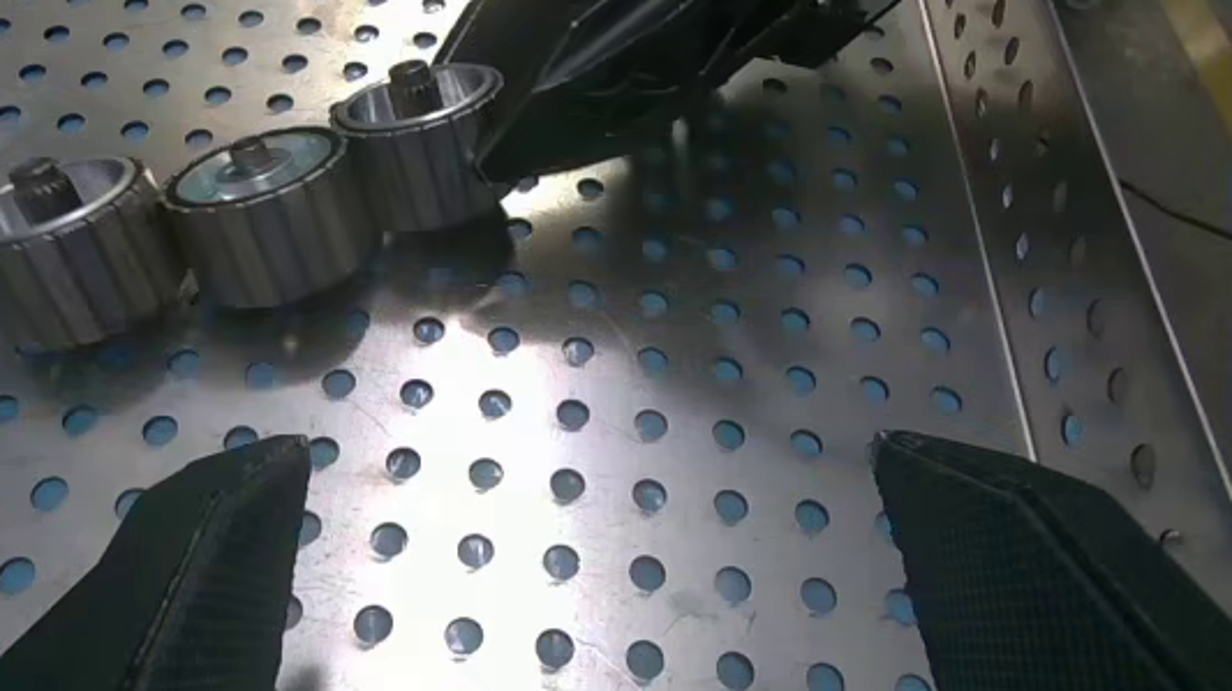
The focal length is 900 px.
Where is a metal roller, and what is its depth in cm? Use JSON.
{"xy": [70, 257], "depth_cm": 15.2}
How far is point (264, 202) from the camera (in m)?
0.157
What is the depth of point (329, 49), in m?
0.229
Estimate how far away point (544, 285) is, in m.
0.190
